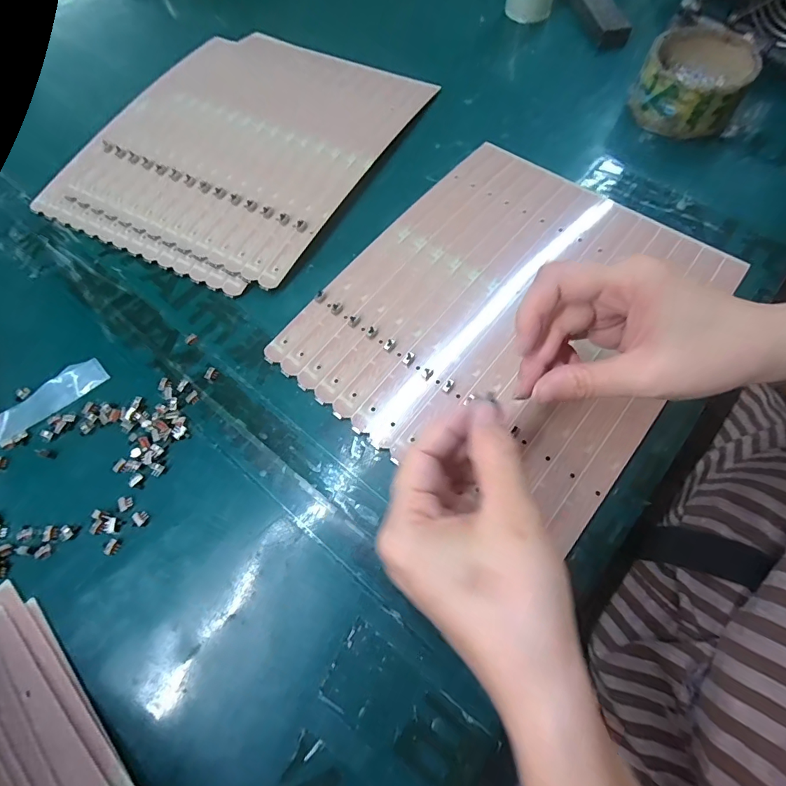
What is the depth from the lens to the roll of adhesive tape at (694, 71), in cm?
38.9
